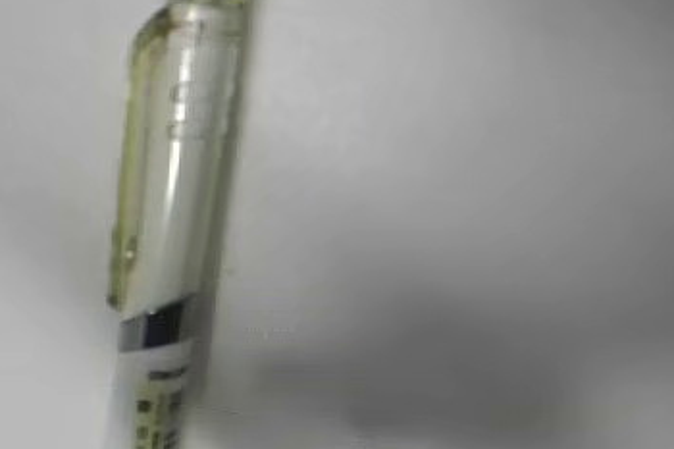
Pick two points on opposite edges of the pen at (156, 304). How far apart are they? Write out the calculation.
True size ≈ 1.5 cm
Edges: (108, 299), (211, 311)
Apparent size = √((211 − 108)² + (311 − 299)²) = 104 px
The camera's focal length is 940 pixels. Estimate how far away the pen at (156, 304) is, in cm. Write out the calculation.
Distance = focal length × true size ÷ apparent size = 940 × 1.5 ÷ 104 = 13.6 cm
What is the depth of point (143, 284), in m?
0.13
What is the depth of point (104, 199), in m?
0.14
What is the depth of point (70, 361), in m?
0.14
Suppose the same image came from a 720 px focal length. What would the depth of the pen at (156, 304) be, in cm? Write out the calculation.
Distance = focal length × true size ÷ apparent size = 720 × 1.5 ÷ 104 = 10.4 cm
